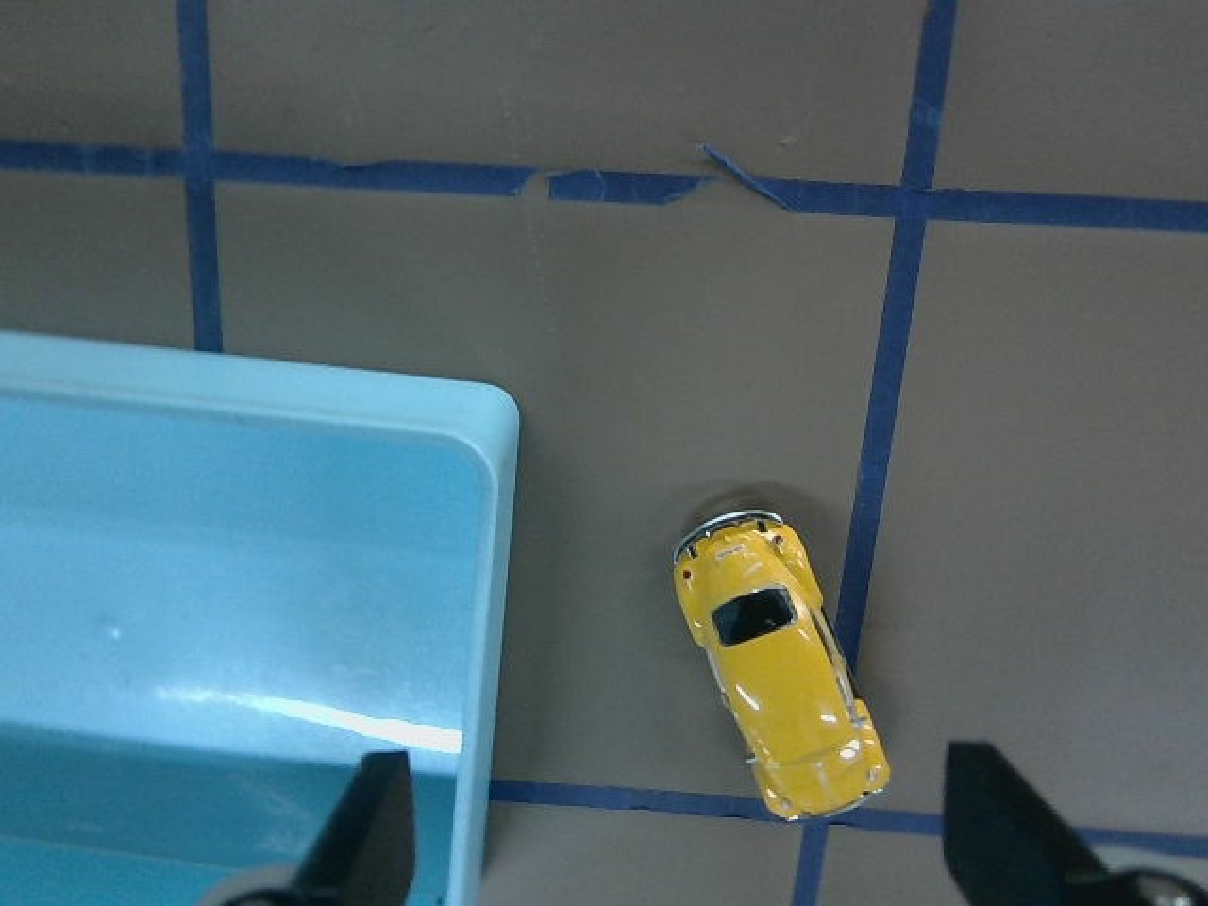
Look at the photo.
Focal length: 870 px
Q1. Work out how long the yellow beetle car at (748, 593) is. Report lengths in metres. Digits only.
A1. 0.115

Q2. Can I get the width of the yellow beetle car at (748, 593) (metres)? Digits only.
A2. 0.041

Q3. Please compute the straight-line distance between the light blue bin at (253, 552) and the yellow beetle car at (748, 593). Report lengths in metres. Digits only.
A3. 0.184

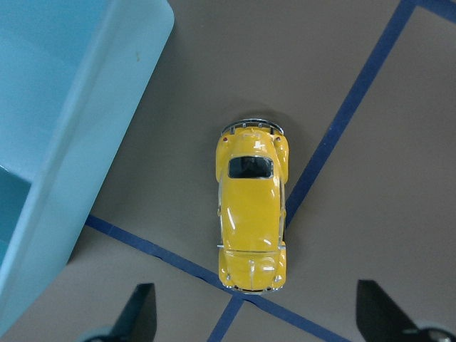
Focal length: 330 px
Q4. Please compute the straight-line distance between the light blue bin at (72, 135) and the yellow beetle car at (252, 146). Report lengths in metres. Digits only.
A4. 0.101

